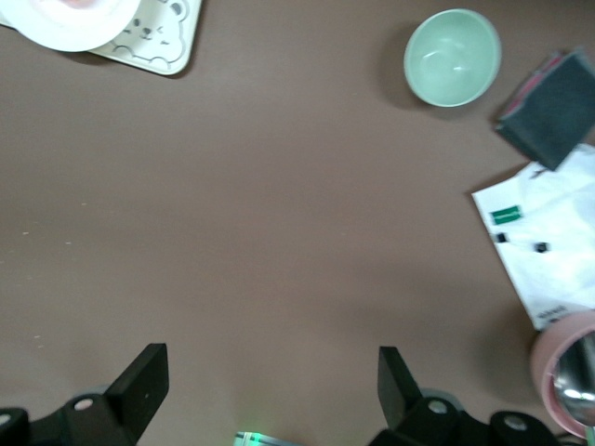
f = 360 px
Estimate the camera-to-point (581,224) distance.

~55.3 cm

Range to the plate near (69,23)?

~52.7 cm

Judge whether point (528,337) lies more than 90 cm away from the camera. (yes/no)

no

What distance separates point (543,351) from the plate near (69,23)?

~86.4 cm

